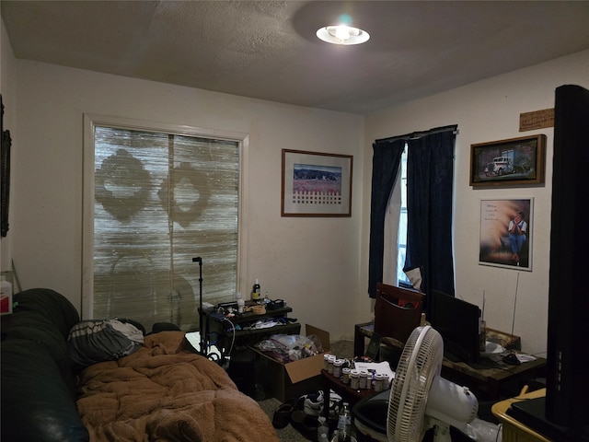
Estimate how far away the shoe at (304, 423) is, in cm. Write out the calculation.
Edges: (294, 410), (316, 441)
Physical size across the view ~ 24.6 cm
Apparent size = sqrt((316 - 294)**2 + (441 - 410)**2) = 38 px
Focal length ~ 370 px
Depth = focal length * physical size / apparent size = 370 * 24.6 / 38 = 239.5 cm
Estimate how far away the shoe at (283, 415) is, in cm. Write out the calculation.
Edges: (282, 403), (282, 428)
Physical size across the view ~ 17.0 cm
Apparent size = 428 - 403 = 25 px
Depth = focal length * physical size / apparent size = 370 * 17.0 / 25 = 251.6 cm
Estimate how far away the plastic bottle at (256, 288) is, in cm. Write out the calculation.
Edges: (256, 279), (256, 301)
Physical size across the view ~ 21.0 cm
Apparent size = 301 - 279 = 22 px
Depth = focal length * physical size / apparent size = 370 * 21.0 / 22 = 353.2 cm
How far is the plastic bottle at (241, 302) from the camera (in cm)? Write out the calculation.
Edges: (239, 292), (242, 313)
Physical size across the view ~ 18.5 cm
Apparent size = sqrt((242 - 239)**2 + (313 - 292)**2) = 21 px
Depth = focal length * physical size / apparent size = 370 * 18.5 / 21 = 326.0 cm
